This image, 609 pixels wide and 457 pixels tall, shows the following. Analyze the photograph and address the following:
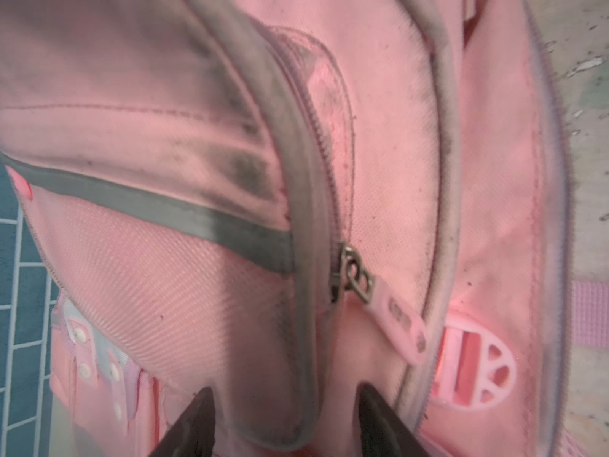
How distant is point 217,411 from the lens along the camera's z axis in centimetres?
9.9

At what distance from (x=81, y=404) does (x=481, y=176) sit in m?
0.34

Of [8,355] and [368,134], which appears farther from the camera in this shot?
[8,355]

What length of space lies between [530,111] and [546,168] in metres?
0.03

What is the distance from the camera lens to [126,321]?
0.11 meters

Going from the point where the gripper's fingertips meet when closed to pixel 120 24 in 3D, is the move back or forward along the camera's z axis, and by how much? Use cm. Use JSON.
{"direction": "back", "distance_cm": 2.6}

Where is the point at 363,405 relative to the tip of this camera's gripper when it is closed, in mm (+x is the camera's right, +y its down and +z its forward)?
(27, -3, -7)

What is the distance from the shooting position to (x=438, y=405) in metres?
0.12

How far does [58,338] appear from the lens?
9.22 inches

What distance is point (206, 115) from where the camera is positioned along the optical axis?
0.220 feet

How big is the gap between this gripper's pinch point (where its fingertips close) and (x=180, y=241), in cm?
6.4

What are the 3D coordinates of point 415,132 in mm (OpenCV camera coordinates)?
(42, -33, 104)

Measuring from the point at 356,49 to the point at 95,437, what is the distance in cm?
32.6

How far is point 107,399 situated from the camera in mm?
184

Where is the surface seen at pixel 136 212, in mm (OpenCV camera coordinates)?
(-59, -5, 86)

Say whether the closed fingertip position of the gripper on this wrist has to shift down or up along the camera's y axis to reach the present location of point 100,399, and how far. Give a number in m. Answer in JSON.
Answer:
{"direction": "down", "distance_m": 0.075}

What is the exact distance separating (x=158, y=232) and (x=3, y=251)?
1.660 feet

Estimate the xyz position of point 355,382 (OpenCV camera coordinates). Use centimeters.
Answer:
(2.0, 5.8, 10.0)

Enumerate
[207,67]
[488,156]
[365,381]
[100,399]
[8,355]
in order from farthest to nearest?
[8,355] > [100,399] > [488,156] > [365,381] > [207,67]

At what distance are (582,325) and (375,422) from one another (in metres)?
0.10

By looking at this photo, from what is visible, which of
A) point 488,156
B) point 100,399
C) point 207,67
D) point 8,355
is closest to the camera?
point 207,67

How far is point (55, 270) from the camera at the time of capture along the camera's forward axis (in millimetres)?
128

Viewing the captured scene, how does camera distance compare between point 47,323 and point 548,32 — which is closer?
point 548,32

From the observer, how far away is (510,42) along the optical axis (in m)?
0.13

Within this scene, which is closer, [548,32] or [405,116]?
[405,116]

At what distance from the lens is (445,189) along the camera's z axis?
105 mm

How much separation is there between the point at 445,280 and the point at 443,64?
7.8 centimetres
